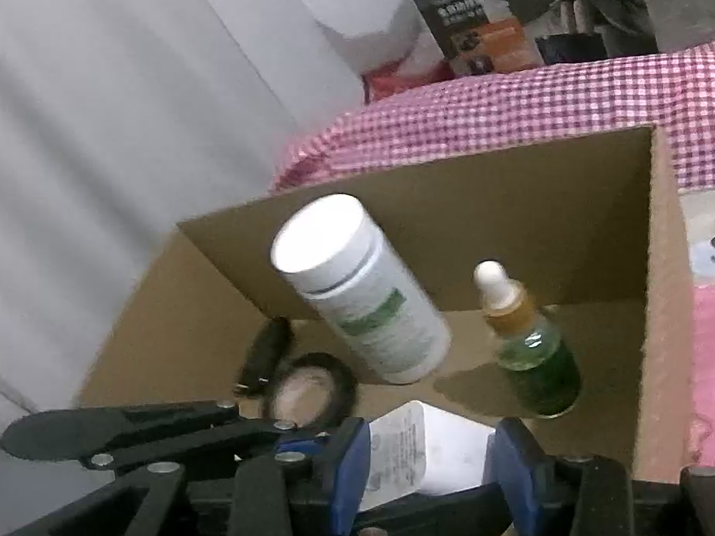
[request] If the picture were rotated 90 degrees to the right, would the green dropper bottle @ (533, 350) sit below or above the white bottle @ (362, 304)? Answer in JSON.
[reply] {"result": "below"}
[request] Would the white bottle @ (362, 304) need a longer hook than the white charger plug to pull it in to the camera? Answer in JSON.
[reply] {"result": "yes"}
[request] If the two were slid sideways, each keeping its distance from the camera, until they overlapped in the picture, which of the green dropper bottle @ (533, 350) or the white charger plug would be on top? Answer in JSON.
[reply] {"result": "the white charger plug"}
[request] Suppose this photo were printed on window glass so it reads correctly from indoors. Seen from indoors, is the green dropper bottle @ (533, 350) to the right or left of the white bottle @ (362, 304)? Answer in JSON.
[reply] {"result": "right"}
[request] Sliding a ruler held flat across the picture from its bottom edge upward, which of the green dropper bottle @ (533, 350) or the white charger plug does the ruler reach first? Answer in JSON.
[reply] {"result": "the white charger plug"}
